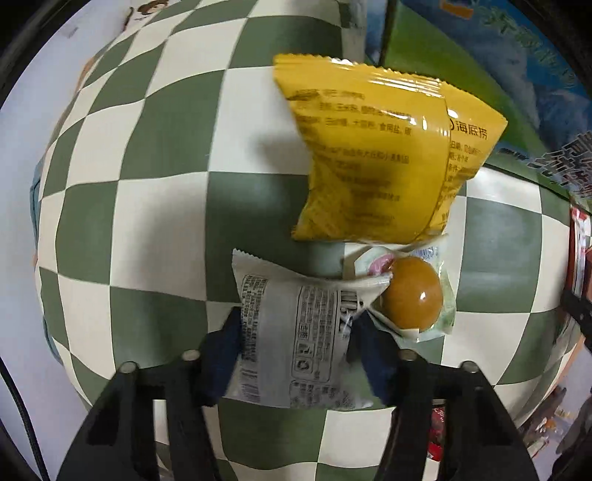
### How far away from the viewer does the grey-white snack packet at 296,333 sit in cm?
9.5 centimeters

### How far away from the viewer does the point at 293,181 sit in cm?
11.6 centimeters

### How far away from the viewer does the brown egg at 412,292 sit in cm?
10.1 centimeters

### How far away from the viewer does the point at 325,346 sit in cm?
9.3 centimeters

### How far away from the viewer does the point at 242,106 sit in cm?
11.3 centimeters

